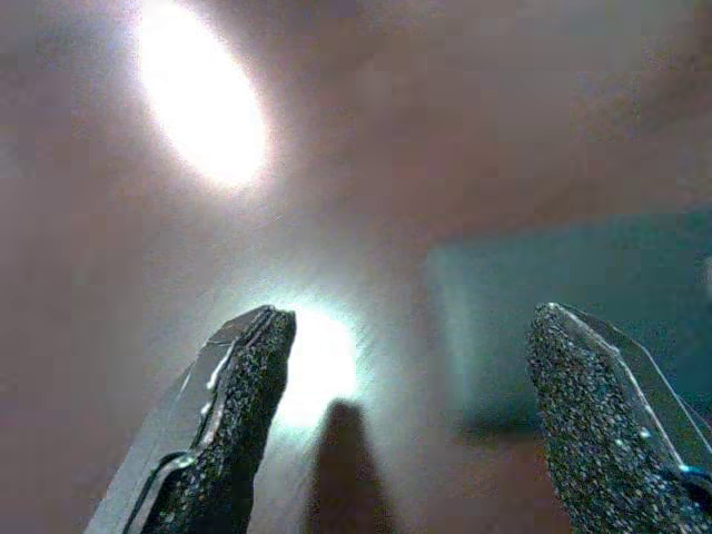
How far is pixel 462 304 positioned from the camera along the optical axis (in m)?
0.145

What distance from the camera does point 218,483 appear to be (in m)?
0.069

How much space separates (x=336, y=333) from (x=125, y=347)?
7.7 cm

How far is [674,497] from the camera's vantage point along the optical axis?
61 mm

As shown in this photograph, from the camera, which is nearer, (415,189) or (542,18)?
(415,189)

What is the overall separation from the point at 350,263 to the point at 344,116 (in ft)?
0.265

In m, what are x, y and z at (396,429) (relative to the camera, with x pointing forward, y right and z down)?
(0.129, 0.010, 0.046)

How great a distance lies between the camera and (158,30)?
0.917ft

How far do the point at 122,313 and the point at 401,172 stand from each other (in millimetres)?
119

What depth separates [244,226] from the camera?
18.1cm

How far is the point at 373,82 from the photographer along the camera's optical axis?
0.216 meters

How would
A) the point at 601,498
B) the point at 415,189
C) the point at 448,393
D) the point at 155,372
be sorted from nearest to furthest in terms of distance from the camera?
the point at 601,498
the point at 448,393
the point at 155,372
the point at 415,189

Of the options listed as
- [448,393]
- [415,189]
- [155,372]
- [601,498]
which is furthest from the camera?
[415,189]

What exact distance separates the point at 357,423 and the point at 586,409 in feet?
0.228

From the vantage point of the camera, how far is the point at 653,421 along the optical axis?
0.221ft

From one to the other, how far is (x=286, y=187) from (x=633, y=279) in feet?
0.427

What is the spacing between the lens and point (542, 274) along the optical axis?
0.145 meters

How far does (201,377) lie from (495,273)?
0.102 m

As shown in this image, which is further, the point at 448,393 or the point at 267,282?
the point at 267,282

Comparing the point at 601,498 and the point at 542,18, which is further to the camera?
the point at 542,18

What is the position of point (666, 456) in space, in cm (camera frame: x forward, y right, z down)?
(6.3, 4.2, 2.6)

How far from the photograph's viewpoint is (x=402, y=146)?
0.190 metres

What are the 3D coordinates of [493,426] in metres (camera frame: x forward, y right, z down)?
(0.123, 0.036, 0.043)
